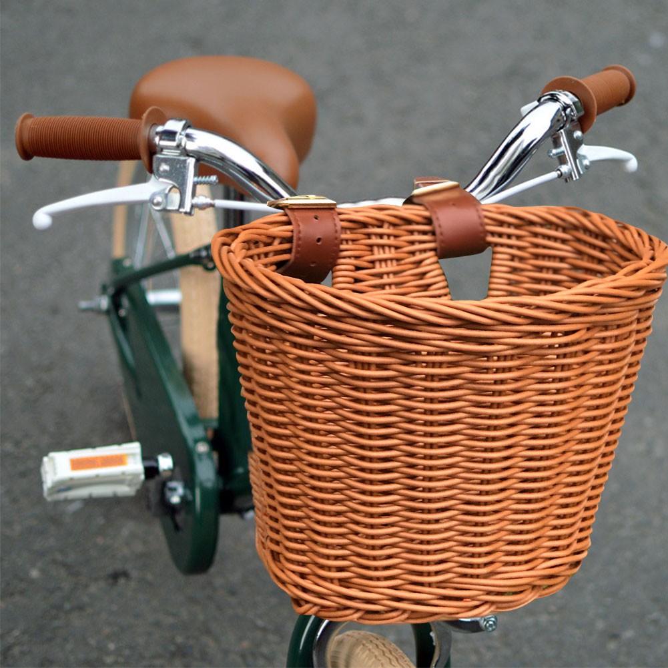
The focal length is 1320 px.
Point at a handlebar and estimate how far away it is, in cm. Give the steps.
Position in the image: (267, 181)
Edges: (20, 153), (632, 93)
Size in the image = √((632 − 20)² + (153 − 93)²) = 615 px
Physical size ≈ 45.9 cm
Depth = focal length × physical size / size in the image = 1320 × 45.9 / 615 = 98.5 cm
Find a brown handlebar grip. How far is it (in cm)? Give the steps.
Position in the image: (87, 137)
Edges: (15, 137), (151, 136)
Size in the image = √((151 − 15)² + (137 − 136)²) = 136 px
Physical size ≈ 10.2 cm
Depth = focal length × physical size / size in the image = 1320 × 10.2 / 136 = 99.0 cm
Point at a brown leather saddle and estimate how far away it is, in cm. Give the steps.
Position in the image: (236, 105)
Edges: (145, 74), (313, 130)
Size in the image = √((313 − 145)² + (130 − 74)²) = 177 px
Physical size ≈ 16.6 cm
Depth = focal length × physical size / size in the image = 1320 × 16.6 / 177 = 123.8 cm
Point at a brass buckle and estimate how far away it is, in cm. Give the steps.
Position in the image: (302, 202)
Edges: (266, 203), (335, 201)
Size in the image = √((335 − 266)² + (203 − 201)²) = 69 px
Physical size ≈ 4.8 cm
Depth = focal length × physical size / size in the image = 1320 × 4.8 / 69 = 91.8 cm
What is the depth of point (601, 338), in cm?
85.1
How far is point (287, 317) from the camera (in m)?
0.831
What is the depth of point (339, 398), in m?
0.840
